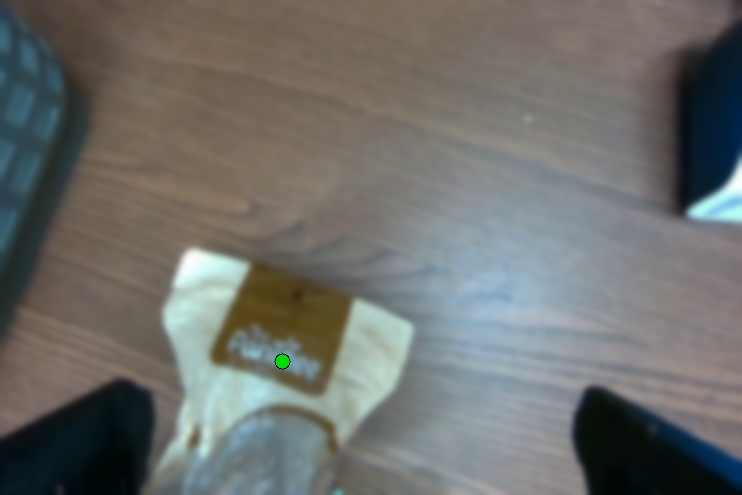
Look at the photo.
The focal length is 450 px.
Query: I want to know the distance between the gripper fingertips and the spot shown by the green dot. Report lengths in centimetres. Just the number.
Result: 16.3
